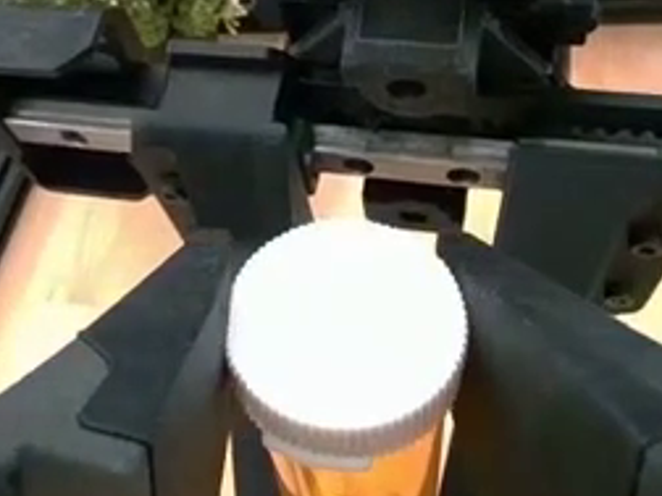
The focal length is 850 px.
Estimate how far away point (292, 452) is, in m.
0.089
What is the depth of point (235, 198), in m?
0.150
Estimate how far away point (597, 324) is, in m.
0.078
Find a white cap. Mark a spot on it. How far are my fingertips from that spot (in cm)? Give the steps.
Where the fingertips would meet: pixel (333, 284), depth ≈ 11.0 cm
White cap: pixel (348, 321), depth ≈ 8.9 cm
Ahead = object depth - fingertip depth = 8.9 - 11.0 = -2.1 cm
Right of the fingertips ≈ 0.0 cm
Down from the fingertips ≈ 0.0 cm
Straight-line distance = √(ahead² + right² + down²) = √((-2.1)² + 0.0² + 0.0²) = 2.1 cm
